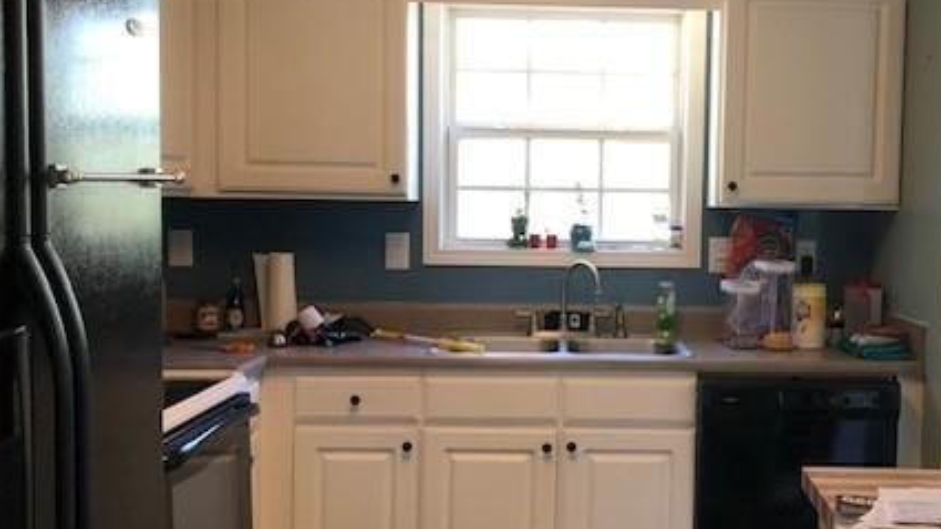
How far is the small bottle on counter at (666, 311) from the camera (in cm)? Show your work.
Edges: (667, 280), (665, 352)
Physical size ≈ 24.9 cm
Size in the image = √((667 - 665)² + (352 - 280)²) = 72 px
Focal length ≈ 1070 px
Distance from the camera = focal length · physical size / size in the image = 1070 · 24.9 / 72 = 370.0 cm
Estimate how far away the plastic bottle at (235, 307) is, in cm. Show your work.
Edges: (234, 277), (234, 330)
Physical size ≈ 18.1 cm
Size in the image = 330 - 277 = 53 px
Distance from the camera = focal length · physical size / size in the image = 1070 · 18.1 / 53 = 365.4 cm
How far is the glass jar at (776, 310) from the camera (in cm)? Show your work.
Edges: (774, 259), (774, 350)
Physical size ≈ 30.9 cm
Size in the image = 350 - 259 = 91 px
Distance from the camera = focal length · physical size / size in the image = 1070 · 30.9 / 91 = 363.3 cm
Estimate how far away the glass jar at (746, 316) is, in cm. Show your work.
Edges: (742, 277), (747, 348)
Physical size ≈ 24.3 cm
Size in the image = √((747 - 742)² + (348 - 277)²) = 71 px
Distance from the camera = focal length · physical size / size in the image = 1070 · 24.3 / 71 = 366.2 cm
